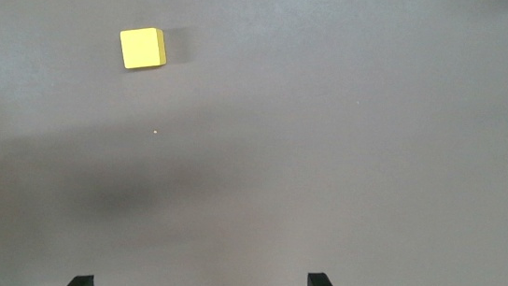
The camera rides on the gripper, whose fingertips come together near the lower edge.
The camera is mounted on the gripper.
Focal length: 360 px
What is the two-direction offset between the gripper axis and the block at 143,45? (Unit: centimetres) Left 9.4 cm, then up 15.9 cm.
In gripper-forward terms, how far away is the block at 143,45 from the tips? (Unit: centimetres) 33.3 cm.
